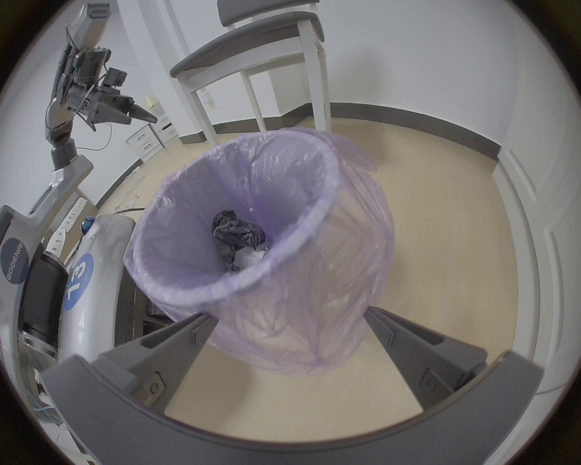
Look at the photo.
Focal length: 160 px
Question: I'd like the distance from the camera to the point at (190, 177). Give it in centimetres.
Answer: 19.8 cm

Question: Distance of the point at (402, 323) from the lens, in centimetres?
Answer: 6.0 cm

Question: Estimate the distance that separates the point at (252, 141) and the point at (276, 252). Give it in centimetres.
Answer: 18.7 cm

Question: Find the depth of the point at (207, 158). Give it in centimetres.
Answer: 20.5 cm

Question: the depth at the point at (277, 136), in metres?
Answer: 0.179 m

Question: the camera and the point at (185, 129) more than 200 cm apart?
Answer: no

